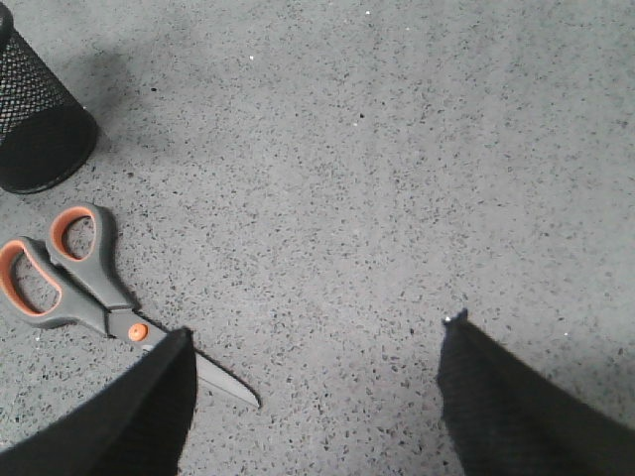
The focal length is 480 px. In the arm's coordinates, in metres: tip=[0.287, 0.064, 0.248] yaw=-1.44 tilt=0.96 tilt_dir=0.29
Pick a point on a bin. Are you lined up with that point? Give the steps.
Bin: at (35, 125)
Going straight down, the gripper lands at: (389, 447)
Offset right in the picture ≈ -0.208 m
Offset up in the picture ≈ 0.202 m
Picture right, in the arm's axes = (cos(yaw), sin(yaw)) = (cos(-1.44), sin(-1.44)) = (0.130, -0.991)
Picture up, in the arm's axes = (-sin(yaw), cos(yaw)) = (0.991, 0.130)
Move = offset right · picture right + offset up · picture up = -0.208 · (0.130, -0.991) + 0.202 · (0.991, 0.130) = (0.173, 0.232) m
Target = tip + move = (0.287, 0.064) + (0.173, 0.232) = (0.460, 0.296) m
Length of the move = √(0.173² + 0.232²) = 0.289 m
Lined up (within 0.02 m)? 0.289 ≥ 0.02, so no
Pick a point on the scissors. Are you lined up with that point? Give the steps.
Scissors: at (90, 294)
Going straight down, the gripper lands at: (389, 447)
Offset right in the picture ≈ -0.166 m
Offset up in the picture ≈ 0.091 m
Picture right, in the arm's axes = (cos(yaw), sin(yaw)) = (cos(-1.44), sin(-1.44)) = (0.130, -0.991)
Picture up, in the arm's axes = (-sin(yaw), cos(yaw)) = (0.991, 0.130)
Move = offset right · picture right + offset up · picture up = -0.166 · (0.130, -0.991) + 0.091 · (0.991, 0.130) = (0.069, 0.176) m
Target = tip + move = (0.287, 0.064) + (0.069, 0.176) = (0.356, 0.240) m
Length of the move = √(0.069² + 0.176²) = 0.189 m
Lined up (within 0.02 m)? 0.189 ≥ 0.02, so no
